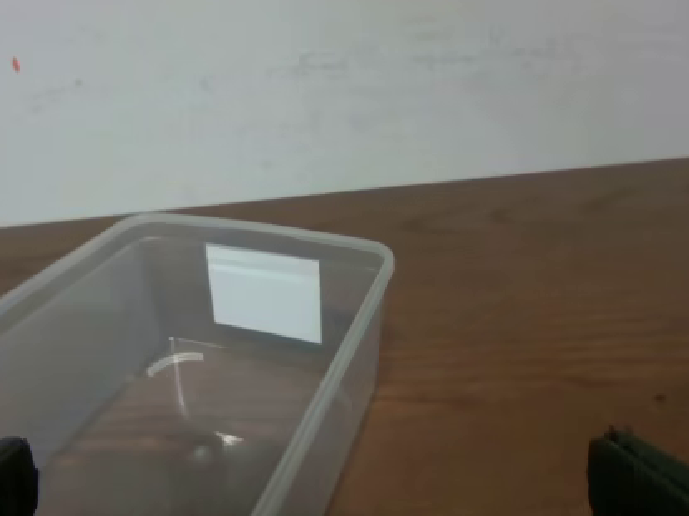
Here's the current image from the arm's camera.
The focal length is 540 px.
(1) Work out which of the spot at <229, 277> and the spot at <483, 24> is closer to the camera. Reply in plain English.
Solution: The nearer one is the spot at <229, 277>.
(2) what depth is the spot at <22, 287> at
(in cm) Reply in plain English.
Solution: Close to 29.0 centimeters.
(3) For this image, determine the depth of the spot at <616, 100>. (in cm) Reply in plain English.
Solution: 62.3 centimeters or so.
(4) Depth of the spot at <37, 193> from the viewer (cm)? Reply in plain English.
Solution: Somewhere near 56.5 centimeters.
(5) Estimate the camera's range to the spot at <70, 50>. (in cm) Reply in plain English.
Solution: Around 50.8 centimeters.
